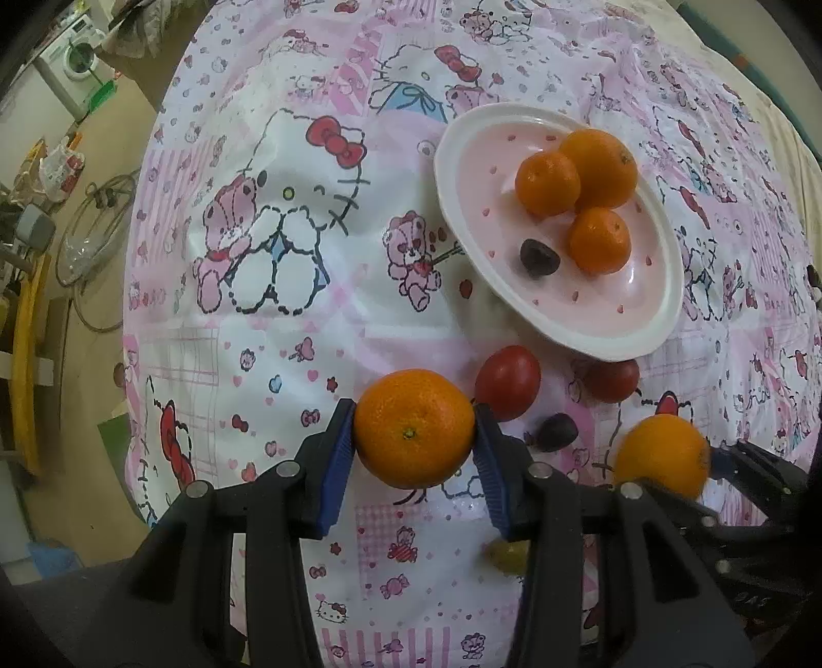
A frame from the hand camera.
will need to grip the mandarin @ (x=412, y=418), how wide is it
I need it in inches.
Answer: Close to 1.6 in.
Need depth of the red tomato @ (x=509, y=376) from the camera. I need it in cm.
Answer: The red tomato @ (x=509, y=376) sits about 14.3 cm away.
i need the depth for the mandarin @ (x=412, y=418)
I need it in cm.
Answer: 9.8 cm from the camera.
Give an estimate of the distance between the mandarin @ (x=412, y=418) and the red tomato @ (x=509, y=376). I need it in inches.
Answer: About 2.5 in, straight-line.
